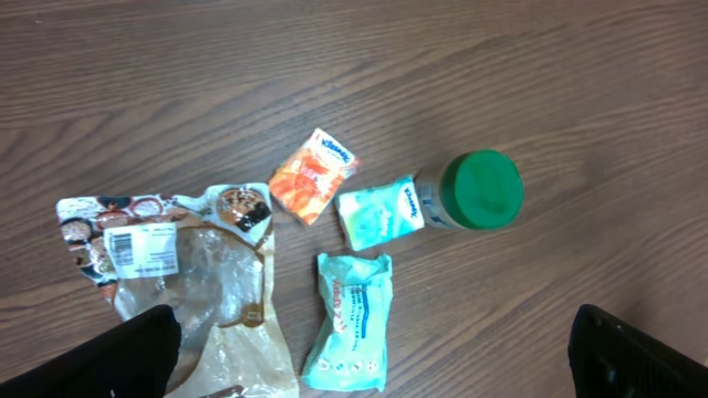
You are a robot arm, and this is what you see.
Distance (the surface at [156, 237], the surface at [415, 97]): 271 millimetres.
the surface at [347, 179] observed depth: 347 millimetres.
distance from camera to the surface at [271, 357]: 304 millimetres.
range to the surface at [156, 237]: 271 millimetres.
